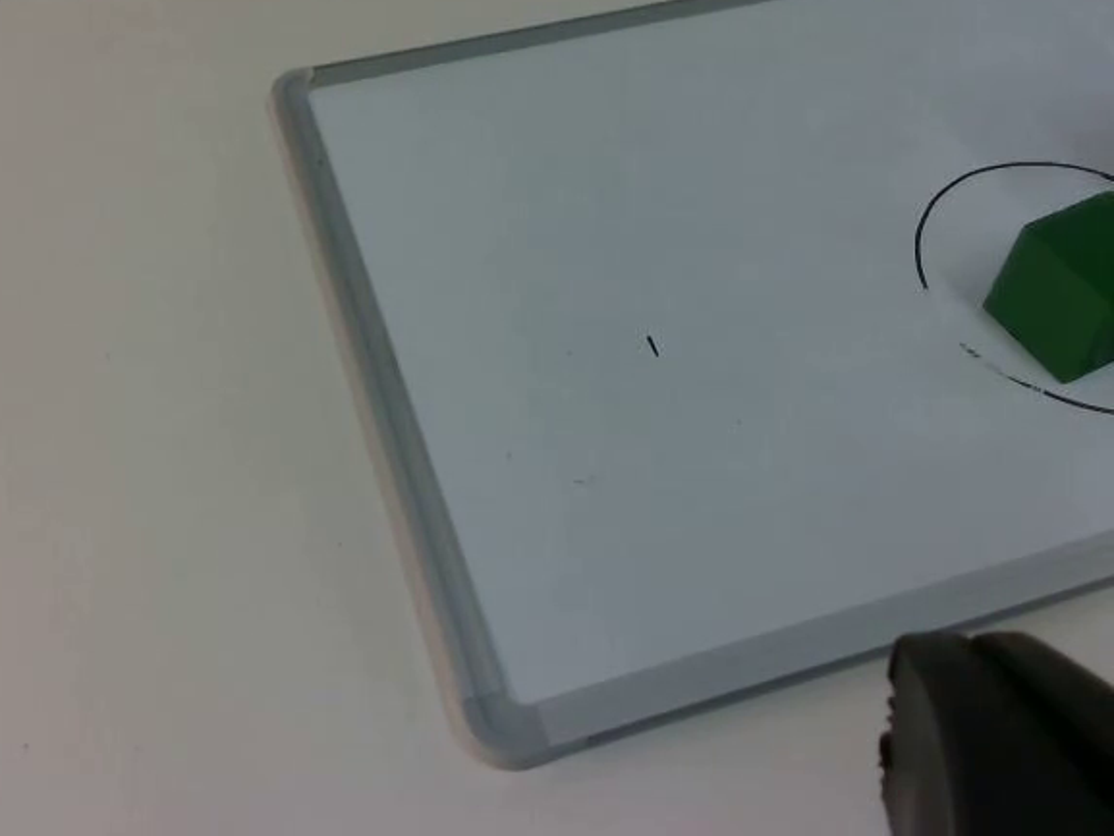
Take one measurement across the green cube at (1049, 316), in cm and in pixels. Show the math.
Actual size ≈ 6.4 cm
Edge pixels: (1049, 217), (1049, 371)
Size in pixels = 371 - 217 = 154 px
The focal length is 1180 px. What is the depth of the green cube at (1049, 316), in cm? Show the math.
Distance = focal length * actual size / size in pixels = 1180 * 6.4 / 154 = 49.0 cm
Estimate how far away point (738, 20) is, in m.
0.661
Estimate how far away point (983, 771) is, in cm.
8.9
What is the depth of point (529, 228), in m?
0.553
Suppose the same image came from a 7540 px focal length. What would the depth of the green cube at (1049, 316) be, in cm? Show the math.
Distance = focal length * actual size / size in pixels = 7540 * 6.4 / 154 = 313.4 cm
